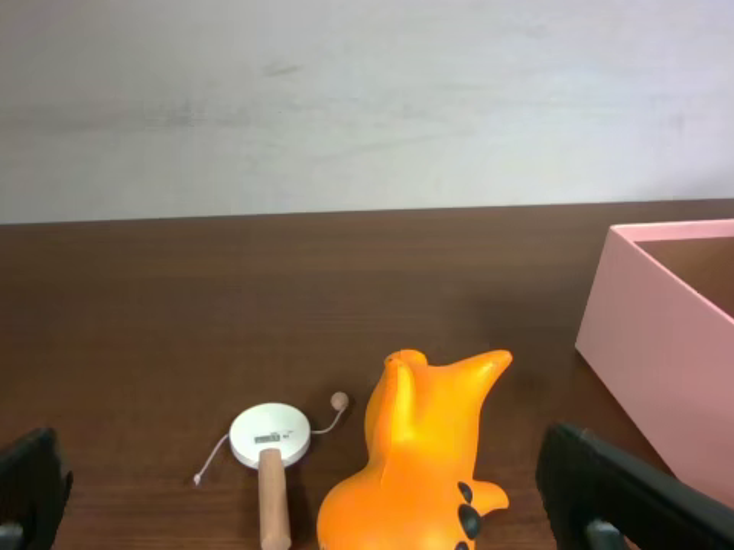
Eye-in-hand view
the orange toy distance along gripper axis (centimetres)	7.3
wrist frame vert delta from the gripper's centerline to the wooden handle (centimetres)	14.8 down
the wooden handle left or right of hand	left
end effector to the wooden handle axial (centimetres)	10.7
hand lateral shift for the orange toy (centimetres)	4.5 right
